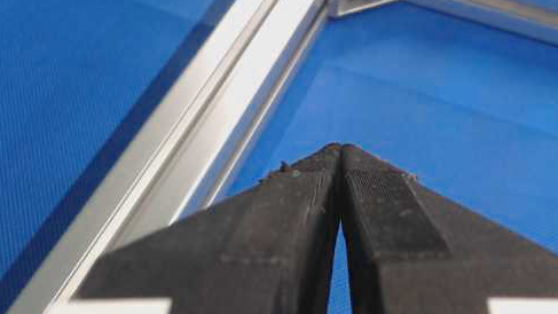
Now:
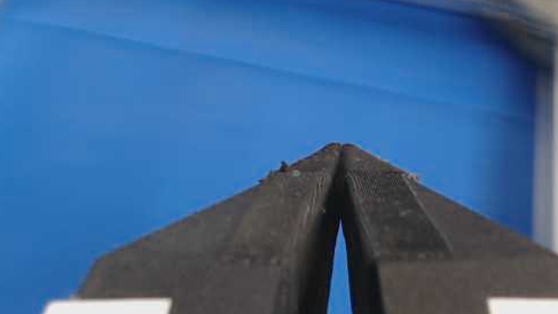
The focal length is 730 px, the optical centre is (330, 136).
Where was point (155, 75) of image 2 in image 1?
[459, 133]
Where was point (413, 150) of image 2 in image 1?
out of view
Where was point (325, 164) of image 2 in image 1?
on the gripper
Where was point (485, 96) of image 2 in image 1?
out of view
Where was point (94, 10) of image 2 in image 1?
[396, 63]
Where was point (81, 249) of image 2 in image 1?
hidden
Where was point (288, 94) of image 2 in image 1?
out of view
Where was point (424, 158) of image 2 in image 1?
out of view
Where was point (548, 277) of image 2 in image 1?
on the gripper
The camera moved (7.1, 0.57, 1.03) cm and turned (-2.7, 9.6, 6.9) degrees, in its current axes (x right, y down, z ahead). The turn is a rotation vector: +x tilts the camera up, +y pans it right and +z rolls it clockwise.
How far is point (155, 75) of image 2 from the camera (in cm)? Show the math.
In image 1: (459, 133)
Lens distortion: small
Corrected for the turn = (459, 133) rotated by (2.7, -9.6, -6.9) degrees = (332, 91)
Parallax in x = 332 - 155 = 177 px
Pixels from centre = 332 - 330 = 2 px
Depth = (focal length * move right - pixels from centre * move ahead) / parallax = (730 * 7.1 - 2 * 1.03) / 177 = (5183 - 2.06) / 177 = 5180.94 / 177 = 29.3 cm
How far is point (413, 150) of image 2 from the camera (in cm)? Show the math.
In image 1: out of view, so can't triangulate
Depth ~ 28.2 cm
